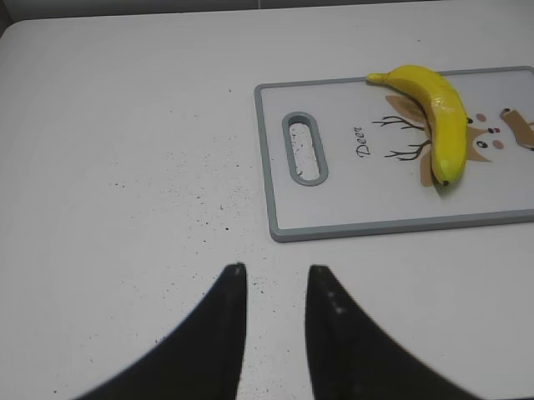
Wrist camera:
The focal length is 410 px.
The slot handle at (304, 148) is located 341 millimeters from the end effector's fingertips.
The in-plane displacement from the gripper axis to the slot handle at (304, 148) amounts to 36 millimeters right and 48 millimeters down.
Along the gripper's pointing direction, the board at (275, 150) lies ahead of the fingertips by 331 millimeters.
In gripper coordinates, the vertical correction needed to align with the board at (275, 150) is 48 millimeters down.
